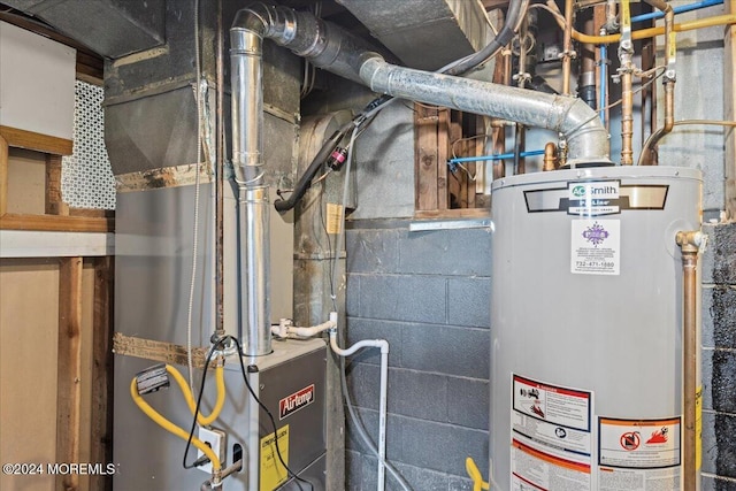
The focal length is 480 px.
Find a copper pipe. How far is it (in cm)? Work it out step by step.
Pixel: (627, 119)
Edge pixels: (627, 71), (627, 165)
Size in pixels = 165 − 71 = 94 px
Real size ≈ 27.2 cm
Distance from the camera = focal length × real size / size in pixels = 480 × 27.2 / 94 = 138.9 cm
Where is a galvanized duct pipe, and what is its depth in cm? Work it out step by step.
Pixel: (251, 189)
Edge pixels: (244, 28), (258, 354)
Size in pixels = √((258 − 244)² + (354 − 28)²) = 326 px
Real size ≈ 96.1 cm
Distance from the camera = focal length × real size / size in pixels = 480 × 96.1 / 326 = 141.5 cm
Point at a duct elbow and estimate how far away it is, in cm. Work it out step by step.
Pixel: (585, 136)
Edge pixels: (572, 99), (595, 165)
Size in pixels = √((595 − 572)² + (165 − 99)²) = 70 px
Real size ≈ 18.2 cm
Distance from the camera = focal length × real size / size in pixels = 480 × 18.2 / 70 = 124.8 cm
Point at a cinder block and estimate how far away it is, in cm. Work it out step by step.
Pixel: (446, 350)
Edge pixels: (403, 344), (489, 355)
Size in pixels = √((489 − 403)² + (355 − 344)²) = 87 px
Real size ≈ 31.8 cm
Distance from the camera = focal length × real size / size in pixels = 480 × 31.8 / 87 = 175.4 cm
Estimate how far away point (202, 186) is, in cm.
139.9
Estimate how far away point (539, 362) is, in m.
1.128
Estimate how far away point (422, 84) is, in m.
1.462
